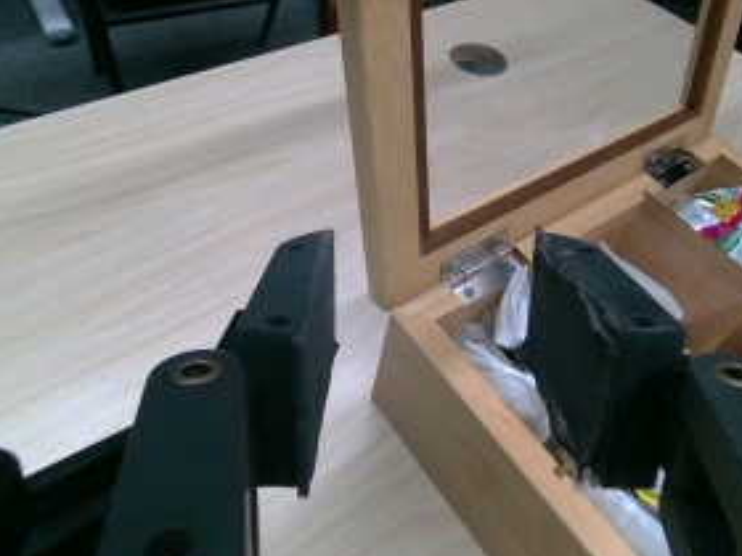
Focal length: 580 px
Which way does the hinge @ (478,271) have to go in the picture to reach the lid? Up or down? Up
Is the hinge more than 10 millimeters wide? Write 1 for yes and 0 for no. 1
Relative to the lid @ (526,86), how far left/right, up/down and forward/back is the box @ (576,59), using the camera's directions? 24 millimeters right; 15 millimeters up; 13 millimeters forward
